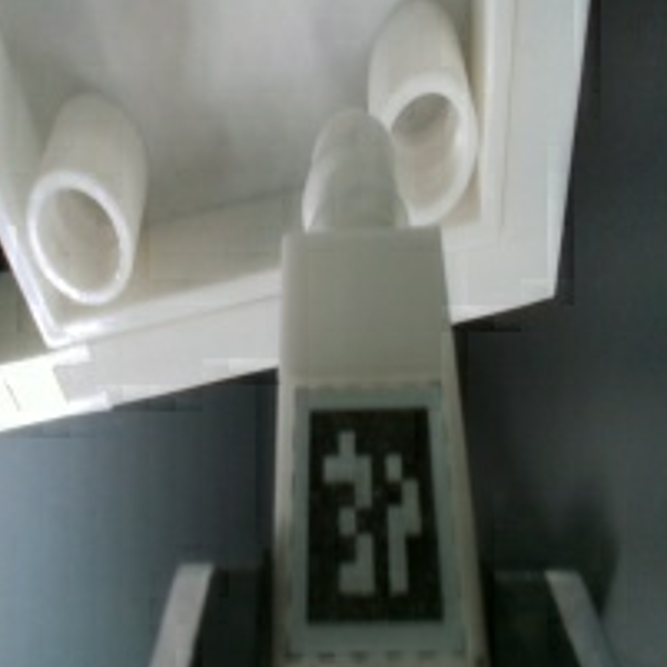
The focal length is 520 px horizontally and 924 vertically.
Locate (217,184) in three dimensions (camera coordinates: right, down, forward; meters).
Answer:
(-0.044, -0.032, 0.199)

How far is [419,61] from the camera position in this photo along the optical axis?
0.160 meters

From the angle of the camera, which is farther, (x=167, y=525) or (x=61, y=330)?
(x=167, y=525)

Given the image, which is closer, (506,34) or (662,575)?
(506,34)

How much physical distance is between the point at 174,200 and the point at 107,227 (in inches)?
0.95

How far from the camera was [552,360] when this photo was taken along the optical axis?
9.96 inches

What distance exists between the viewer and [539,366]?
255mm

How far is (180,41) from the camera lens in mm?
175

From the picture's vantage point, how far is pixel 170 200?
0.201m

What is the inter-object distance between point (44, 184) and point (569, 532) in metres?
0.293

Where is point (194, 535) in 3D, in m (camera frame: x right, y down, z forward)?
(-0.079, 0.065, 0.301)

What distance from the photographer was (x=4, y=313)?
20.7 centimetres

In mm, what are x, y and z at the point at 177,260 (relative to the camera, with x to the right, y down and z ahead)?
(-58, -15, 195)

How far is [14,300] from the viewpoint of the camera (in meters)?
0.209

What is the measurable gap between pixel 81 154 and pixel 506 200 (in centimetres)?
13.9

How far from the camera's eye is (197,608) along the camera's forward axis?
3.08 inches

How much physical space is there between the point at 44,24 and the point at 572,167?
0.192 m

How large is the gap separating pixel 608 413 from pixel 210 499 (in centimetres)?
21.2

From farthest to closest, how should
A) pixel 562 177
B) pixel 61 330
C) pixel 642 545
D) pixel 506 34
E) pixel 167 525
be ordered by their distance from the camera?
pixel 642 545 > pixel 167 525 > pixel 61 330 > pixel 562 177 > pixel 506 34

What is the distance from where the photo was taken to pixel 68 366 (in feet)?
0.654

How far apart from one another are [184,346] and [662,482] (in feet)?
0.878

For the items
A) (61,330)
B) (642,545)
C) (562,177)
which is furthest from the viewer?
(642,545)
